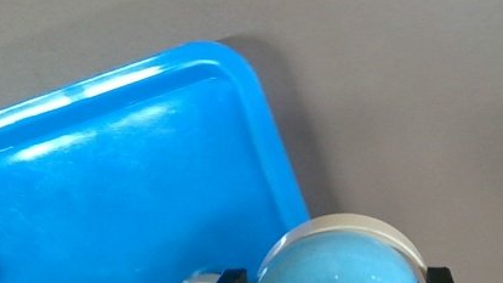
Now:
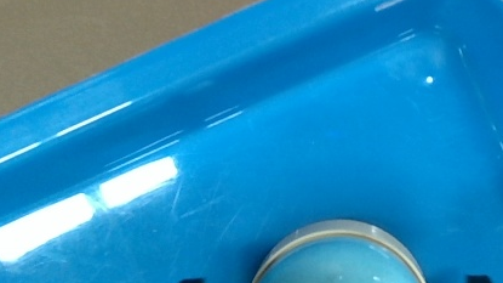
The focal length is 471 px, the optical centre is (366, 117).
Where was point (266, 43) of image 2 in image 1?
[119, 86]
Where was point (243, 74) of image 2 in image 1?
[112, 97]
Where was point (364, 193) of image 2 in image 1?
[182, 155]
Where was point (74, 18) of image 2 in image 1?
[38, 51]
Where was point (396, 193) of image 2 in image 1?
[198, 157]
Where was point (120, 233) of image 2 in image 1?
[61, 162]
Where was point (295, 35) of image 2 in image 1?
[133, 83]
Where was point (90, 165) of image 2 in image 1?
[44, 129]
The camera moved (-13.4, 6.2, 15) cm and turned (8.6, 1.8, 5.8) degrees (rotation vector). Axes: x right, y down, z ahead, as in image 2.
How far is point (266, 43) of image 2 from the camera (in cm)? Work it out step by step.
Match in image 1: (119, 86)
Lens distortion: small
Without the rotation = (119, 86) rotated by (-8.6, -1.8, -5.8) degrees = (100, 183)
Parallax in x = 100 - 266 = -166 px
Pixels from centre = 100 - 366 = -266 px
Depth = (focal length * move right - pixels from centre * move ahead) / parallax = (471 * (-13.4) - (-266) * 15) / (-166) = (-6311.4 - (-3990)) / (-166) = -2321.4 / (-166) = 14.0 cm
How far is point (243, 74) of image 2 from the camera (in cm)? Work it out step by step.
Match in image 1: (112, 97)
Lens distortion: small
Without the rotation = (112, 97) rotated by (-8.6, -1.8, -5.8) degrees = (93, 195)
Parallax in x = 93 - 243 = -150 px
Pixels from centre = 93 - 366 = -273 px
Depth = (focal length * move right - pixels from centre * move ahead) / parallax = (471 * (-13.4) - (-273) * 15) / (-150) = (-6311.4 - (-4095)) / (-150) = -2216.4 / (-150) = 14.8 cm
